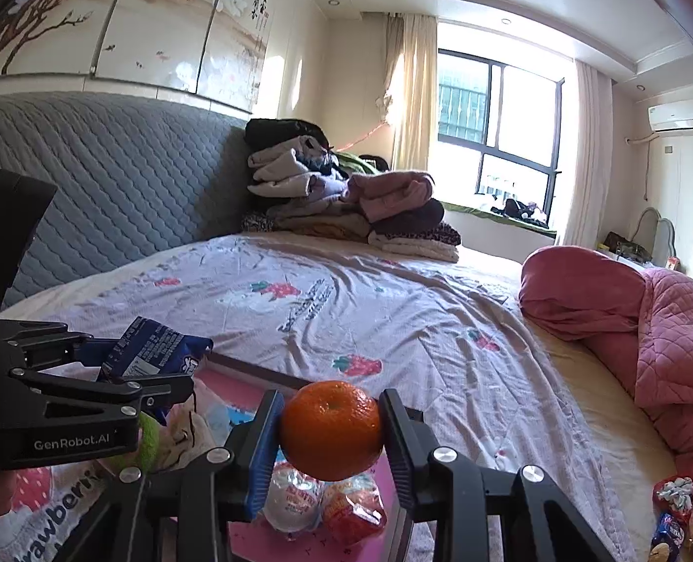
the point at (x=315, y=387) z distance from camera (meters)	0.10
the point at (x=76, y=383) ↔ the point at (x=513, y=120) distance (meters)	3.93
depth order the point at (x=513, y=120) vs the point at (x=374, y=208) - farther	point at (x=513, y=120)
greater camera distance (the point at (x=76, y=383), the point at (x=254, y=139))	point at (x=254, y=139)
